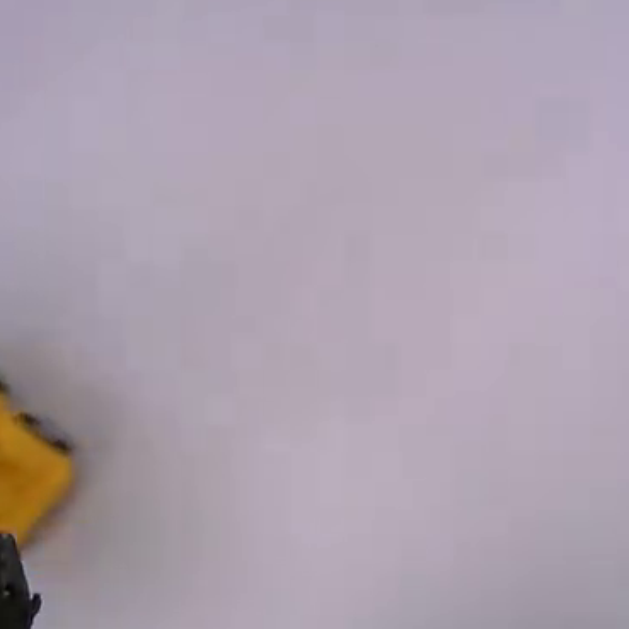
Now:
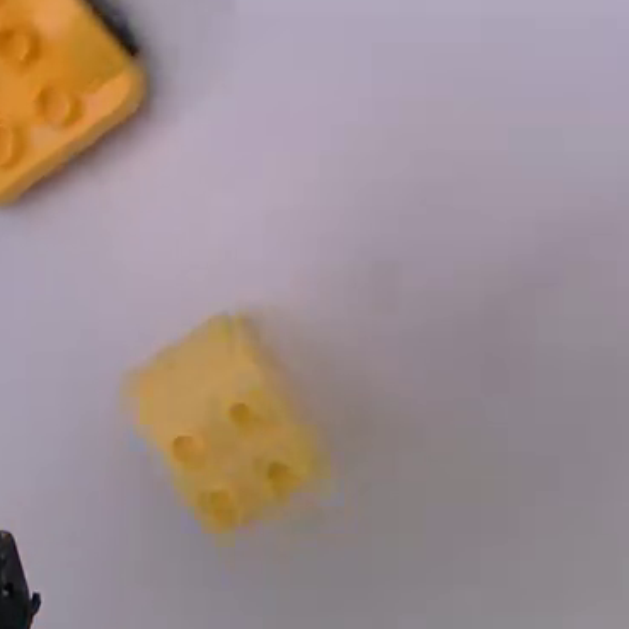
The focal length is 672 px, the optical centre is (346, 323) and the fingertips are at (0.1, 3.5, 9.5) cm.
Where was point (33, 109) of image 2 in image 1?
[11, 502]
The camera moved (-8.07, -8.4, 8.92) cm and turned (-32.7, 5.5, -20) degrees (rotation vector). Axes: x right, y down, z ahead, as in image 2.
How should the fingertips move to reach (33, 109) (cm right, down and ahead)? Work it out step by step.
Match in image 1: (11, 502)
Lens distortion: small
With the camera's turn undone = (11, 502) rotated by (32.7, -5.5, 20) degrees = (-75, -45)
Disparity in y = -45 − 109 = -154 px
Pixels from centre = -45 − 323 = -368 px
Depth = (focal length × move down − pixels from centre × move ahead) / disparity = (672 × (-8.4) − (-368) × 8.92) / (-154) = (-5644.8 − (-3282.56)) / (-154) = -2362.24 / (-154) = 15.3 cm
Right of the camera = (x − centre x) × depth / focal length = (33 − 346) × 15.3 / 672 = -7.1 cm
Down from the camera = (y − centre y) × depth / focal length = (109 − 323) × 15.3 / 672 = -4.9 cm
From the fingertips = (right, down, depth) − fingertips = (-7.1, -4.9, 15.3) − (0.1, 3.5, 9.5) = (-7.2, -8.4, 5.8) cm
Would the fingertips close on that exact spot? no
